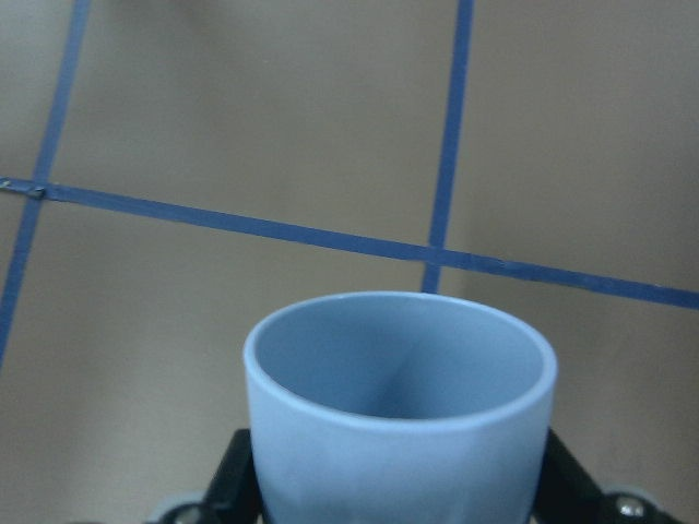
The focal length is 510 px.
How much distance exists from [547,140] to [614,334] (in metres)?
0.120

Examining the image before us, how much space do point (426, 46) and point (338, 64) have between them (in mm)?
56

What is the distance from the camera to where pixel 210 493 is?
0.116 metres

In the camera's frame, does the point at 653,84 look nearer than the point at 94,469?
No

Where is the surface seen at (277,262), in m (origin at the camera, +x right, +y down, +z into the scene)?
(-0.043, -0.001, 0.298)

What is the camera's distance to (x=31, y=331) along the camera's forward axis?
29.6 cm

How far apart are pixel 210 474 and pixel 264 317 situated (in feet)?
0.304

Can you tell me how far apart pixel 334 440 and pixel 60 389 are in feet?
0.824

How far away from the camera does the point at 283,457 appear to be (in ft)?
0.380

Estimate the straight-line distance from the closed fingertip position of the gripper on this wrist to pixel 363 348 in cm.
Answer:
3.2

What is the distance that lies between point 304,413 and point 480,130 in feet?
0.798

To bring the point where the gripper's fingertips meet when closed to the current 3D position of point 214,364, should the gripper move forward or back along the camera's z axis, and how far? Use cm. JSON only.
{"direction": "forward", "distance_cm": 13.1}

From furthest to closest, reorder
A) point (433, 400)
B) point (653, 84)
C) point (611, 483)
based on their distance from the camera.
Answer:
point (653, 84) > point (611, 483) > point (433, 400)

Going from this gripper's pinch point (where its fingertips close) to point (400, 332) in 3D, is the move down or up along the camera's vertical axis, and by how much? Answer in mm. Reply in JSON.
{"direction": "up", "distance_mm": 36}

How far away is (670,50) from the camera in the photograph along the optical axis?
309 millimetres

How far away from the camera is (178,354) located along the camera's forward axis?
29.3 centimetres

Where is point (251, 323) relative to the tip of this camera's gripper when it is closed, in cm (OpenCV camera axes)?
(-7.0, -2.3, 13.4)

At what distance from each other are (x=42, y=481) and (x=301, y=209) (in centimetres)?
21.4

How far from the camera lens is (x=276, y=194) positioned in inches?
11.94

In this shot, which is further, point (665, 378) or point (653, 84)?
point (653, 84)

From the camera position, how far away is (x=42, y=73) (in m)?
0.316

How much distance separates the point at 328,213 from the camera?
0.989ft

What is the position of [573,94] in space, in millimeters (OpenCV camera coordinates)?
(135, -103, 307)

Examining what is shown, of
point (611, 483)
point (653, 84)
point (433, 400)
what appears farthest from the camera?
point (653, 84)

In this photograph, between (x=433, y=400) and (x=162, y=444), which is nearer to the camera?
(x=433, y=400)

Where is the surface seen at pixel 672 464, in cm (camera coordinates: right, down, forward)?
(17.8, 11.1, 28.0)

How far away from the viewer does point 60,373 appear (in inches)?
11.53
